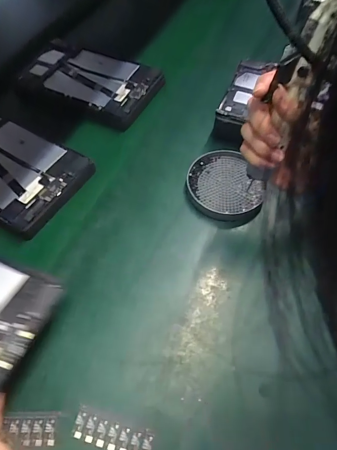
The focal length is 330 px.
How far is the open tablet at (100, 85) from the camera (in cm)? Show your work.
Opposite edges: (33, 60), (147, 105)
Actual span ≈ 22.3 cm
Span in the image = √((147 − 33)² + (105 − 60)²) = 123 px
Depth = focal length × actual span / span in the image = 330 × 22.3 / 123 = 59.8 cm
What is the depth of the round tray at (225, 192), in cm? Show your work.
Opposite edges: (185, 188), (265, 188)
Actual span ≈ 11.7 cm
Span in the image = 265 − 185 = 80 px
Depth = focal length × actual span / span in the image = 330 × 11.7 / 80 = 48.3 cm
